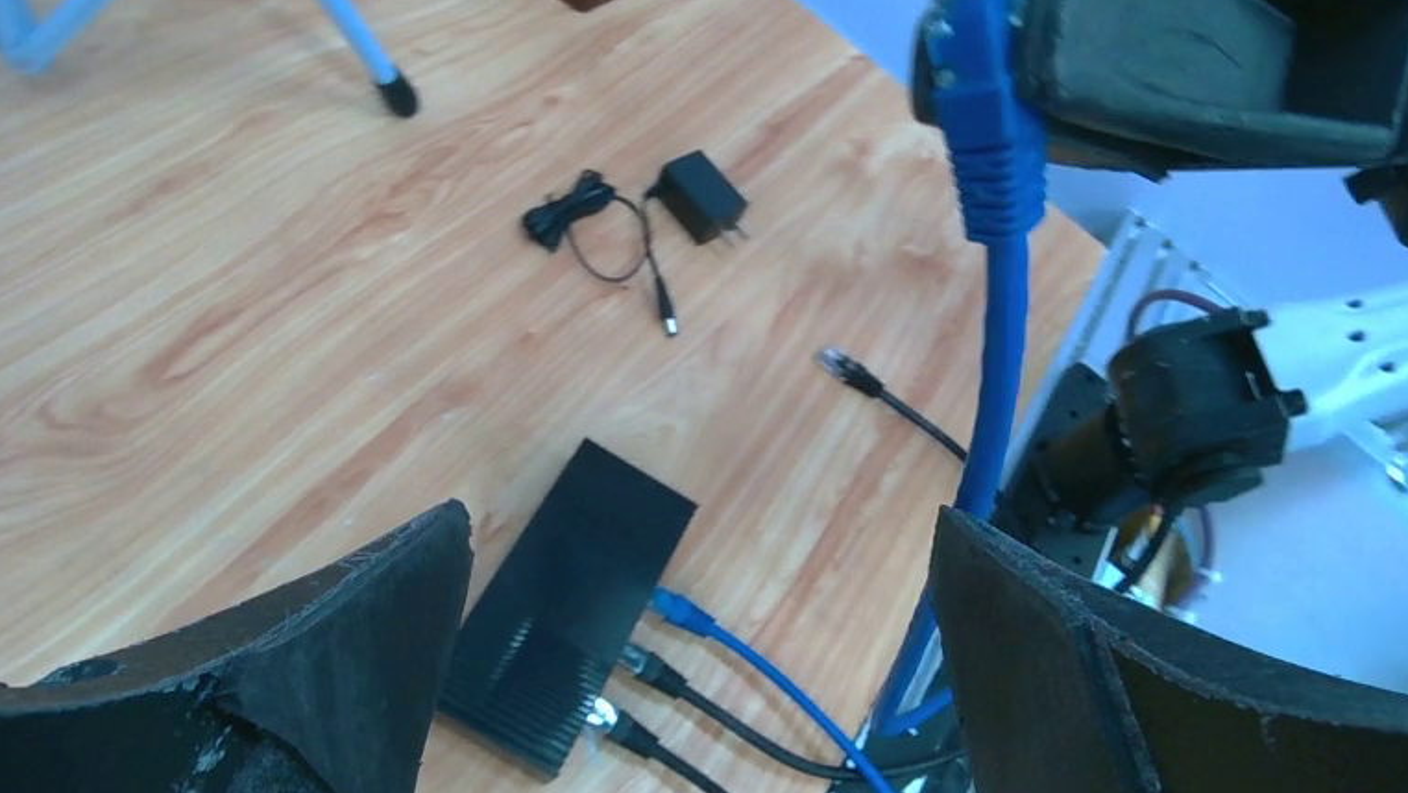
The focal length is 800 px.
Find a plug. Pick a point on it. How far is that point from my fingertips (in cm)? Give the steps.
Where the fingertips would meet: pixel (697, 524), depth: about 14.9 cm
Plug: pixel (693, 187), depth: about 48.6 cm
Ahead = object depth - fingertip depth = 48.6 - 14.9 = 33.7 cm
Right of the fingertips: about -0.6 cm
Down from the fingertips: about -16.5 cm
Distance = sqrt(ahead^2 + right^2 + down^2) = sqrt(33.7^2 + (-0.6)^2 + (-16.5)^2) = 37.5 cm
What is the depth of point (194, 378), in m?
0.362
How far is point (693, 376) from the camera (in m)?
0.456
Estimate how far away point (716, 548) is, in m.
0.413
